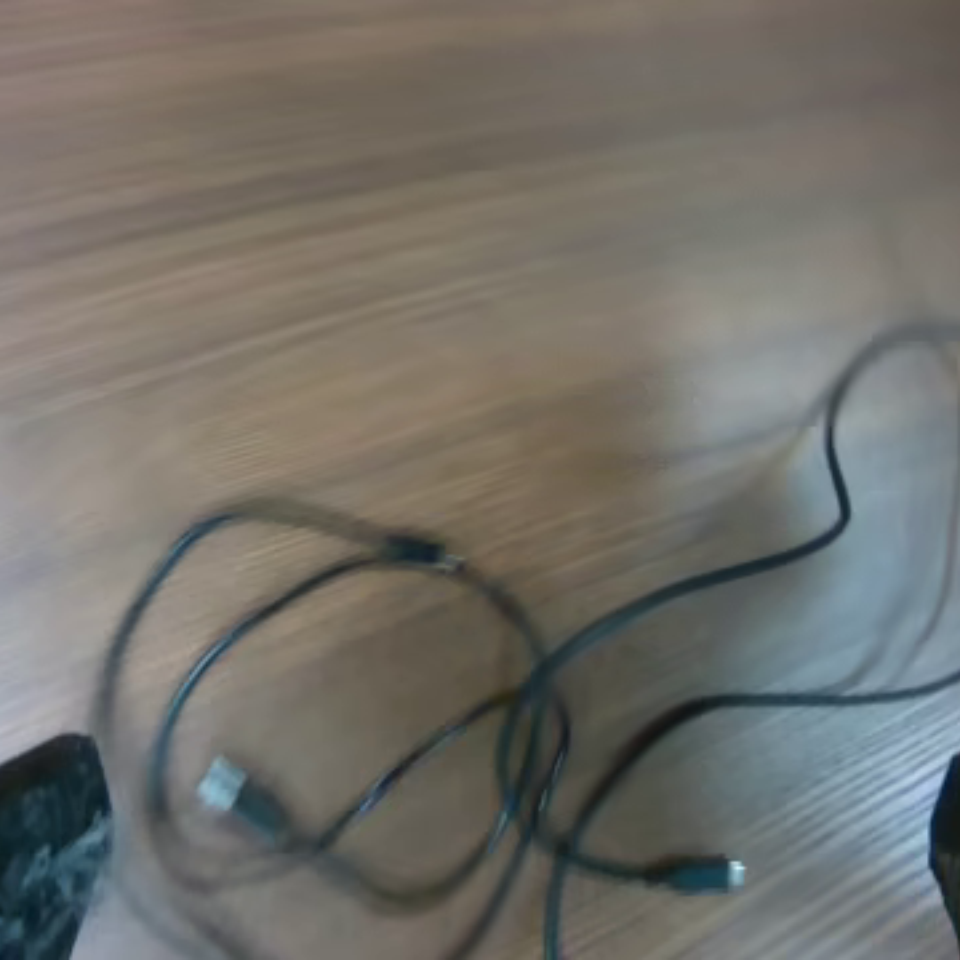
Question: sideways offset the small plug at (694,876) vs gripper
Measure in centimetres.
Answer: 6.2 to the right

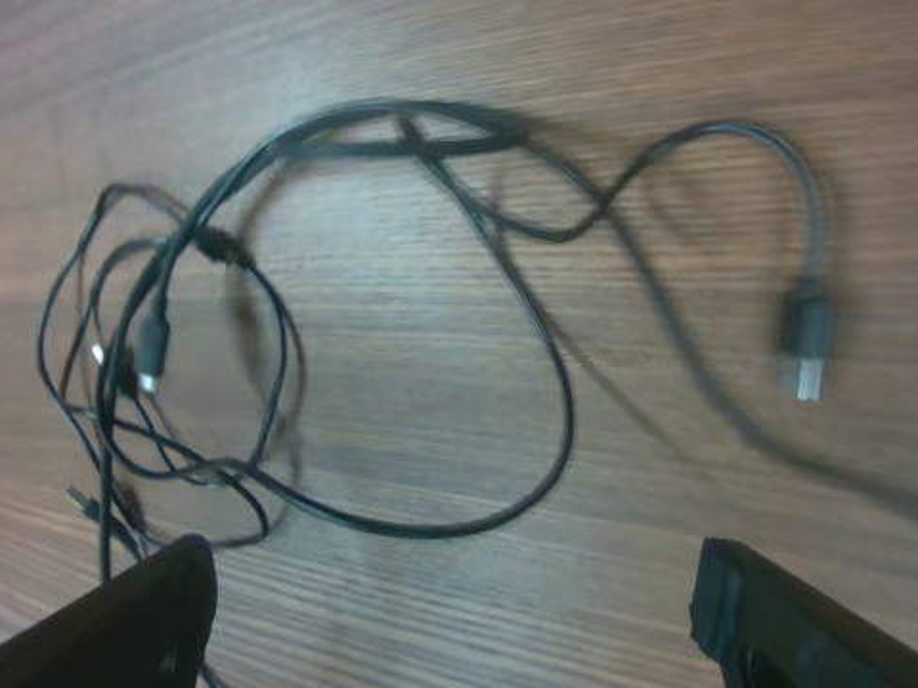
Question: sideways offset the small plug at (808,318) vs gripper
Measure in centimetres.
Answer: 9.9 to the right

